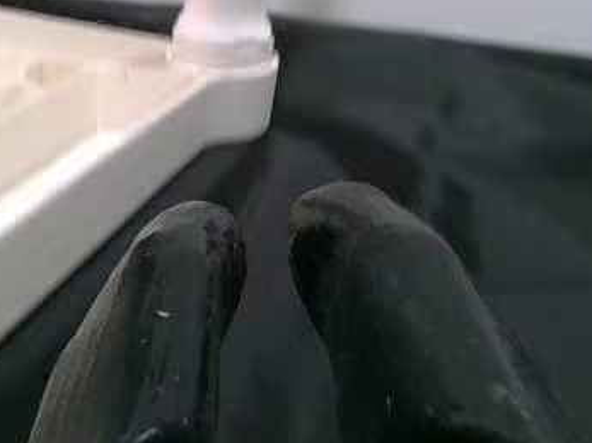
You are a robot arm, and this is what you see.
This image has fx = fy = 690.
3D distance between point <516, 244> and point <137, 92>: 15.5 centimeters
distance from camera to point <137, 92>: 27.8 centimeters
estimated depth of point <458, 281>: 7.4 centimeters
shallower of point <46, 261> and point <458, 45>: Point <46, 261>
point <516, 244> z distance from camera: 23.0 centimeters
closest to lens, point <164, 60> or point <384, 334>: Point <384, 334>
